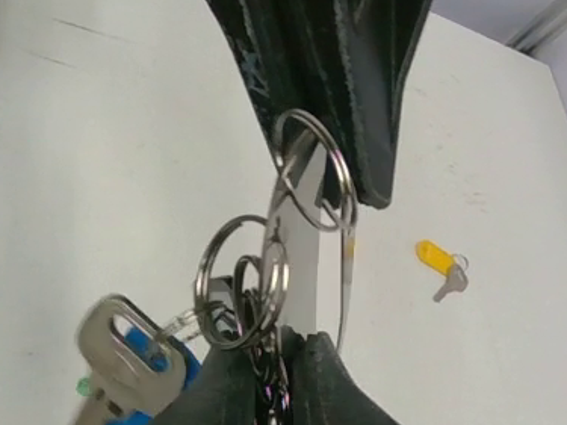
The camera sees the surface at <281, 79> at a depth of 5.1 inches.
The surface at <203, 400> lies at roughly 3.9 inches from the camera.
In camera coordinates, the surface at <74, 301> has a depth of 15.9 inches.
